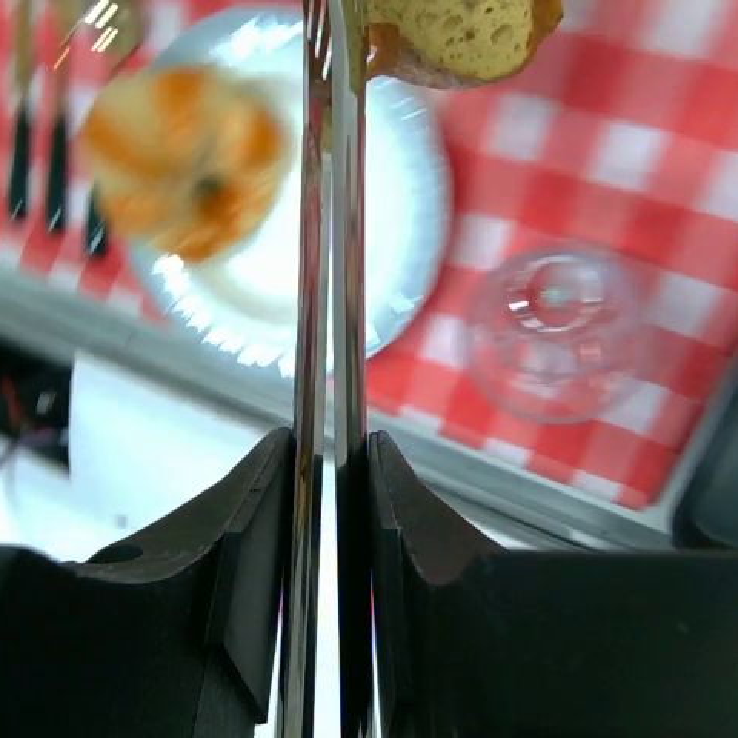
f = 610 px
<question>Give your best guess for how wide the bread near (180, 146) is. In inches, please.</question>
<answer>4.4 inches</answer>
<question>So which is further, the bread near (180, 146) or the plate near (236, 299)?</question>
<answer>the plate</answer>
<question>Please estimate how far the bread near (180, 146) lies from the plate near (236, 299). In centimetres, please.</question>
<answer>10.5 centimetres</answer>
